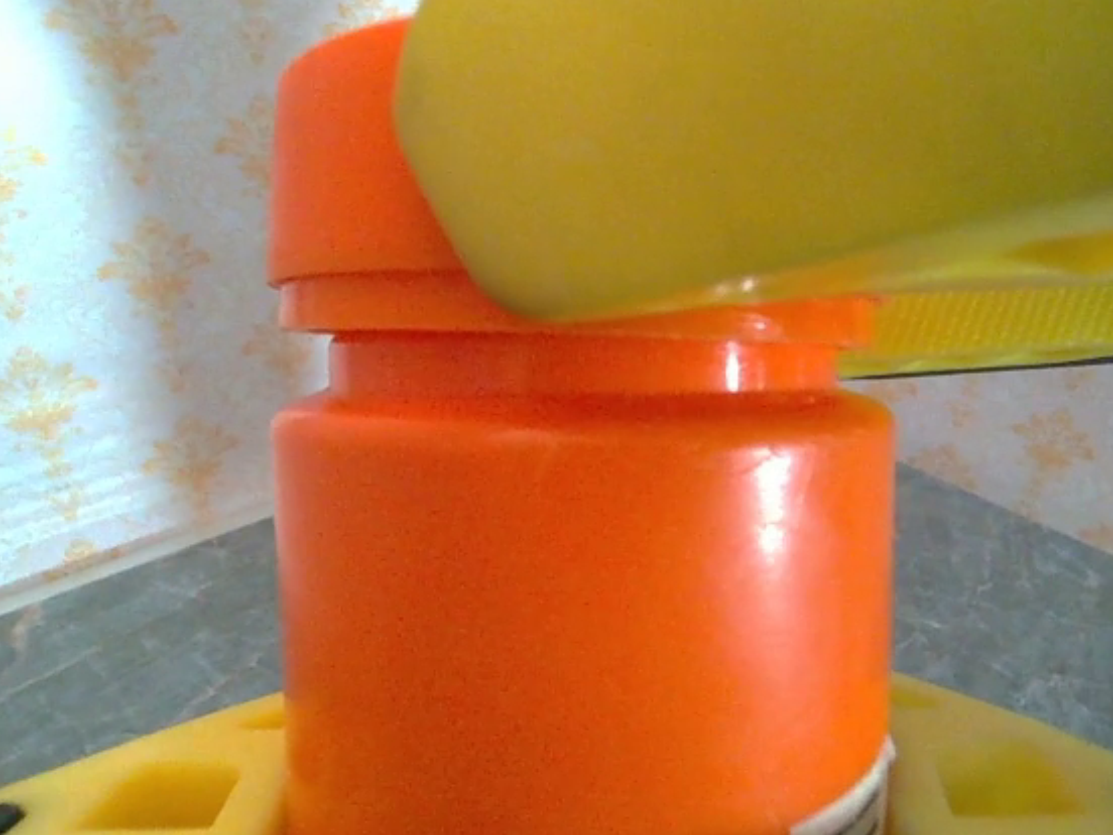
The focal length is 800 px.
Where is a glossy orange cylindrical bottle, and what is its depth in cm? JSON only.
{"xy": [577, 614], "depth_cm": 5.0}
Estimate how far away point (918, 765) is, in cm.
6.4
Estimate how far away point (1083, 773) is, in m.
0.062
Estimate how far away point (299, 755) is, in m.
0.061
